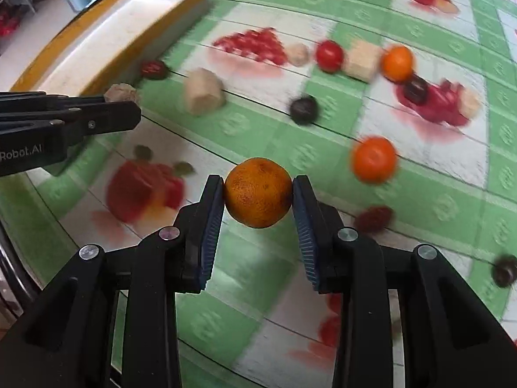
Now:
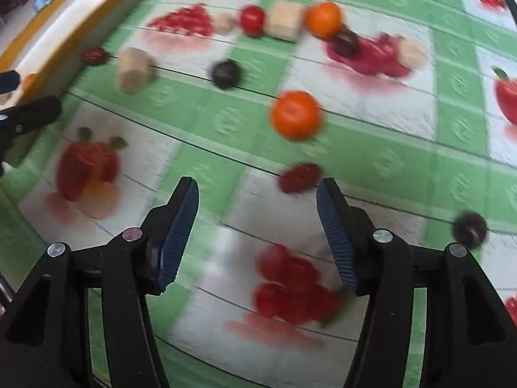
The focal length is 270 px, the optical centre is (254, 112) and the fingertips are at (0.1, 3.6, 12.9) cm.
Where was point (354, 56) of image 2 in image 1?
[421, 102]
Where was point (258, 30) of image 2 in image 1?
[335, 67]
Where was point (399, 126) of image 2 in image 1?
[457, 174]
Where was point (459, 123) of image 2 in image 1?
[504, 172]
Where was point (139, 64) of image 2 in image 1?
[212, 89]
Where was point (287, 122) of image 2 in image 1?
[368, 167]
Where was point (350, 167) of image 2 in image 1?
[415, 211]
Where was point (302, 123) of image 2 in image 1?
[382, 168]
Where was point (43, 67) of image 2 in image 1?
[100, 72]
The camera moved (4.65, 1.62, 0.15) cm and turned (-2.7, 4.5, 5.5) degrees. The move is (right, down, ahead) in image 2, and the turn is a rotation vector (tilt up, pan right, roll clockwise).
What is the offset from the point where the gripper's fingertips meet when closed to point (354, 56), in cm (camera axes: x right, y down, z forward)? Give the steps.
Same point in image 1: (421, 102)
Lens distortion: too large to triangulate
Depth ~ 22.3 cm
Right of the camera ~ 8.8 cm
Down from the camera ~ -5.0 cm
Offset = (right, down, depth) - fingertips = (8.8, -5.0, 22.3) - (0.1, 3.6, 12.9) = (8.7, -8.6, 9.4) cm
Would the fingertips close on that exact spot? no
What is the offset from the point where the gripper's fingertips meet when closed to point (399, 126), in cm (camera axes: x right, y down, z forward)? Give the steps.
Same point in image 1: (457, 174)
Lens distortion: too large to triangulate
Depth ~ 18.8 cm
Right of the camera ~ 11.3 cm
Down from the camera ~ 1.1 cm
Offset = (right, down, depth) - fingertips = (11.3, 1.1, 18.8) - (0.1, 3.6, 12.9) = (11.2, -2.5, 5.9) cm
Would the fingertips close on that exact spot? no
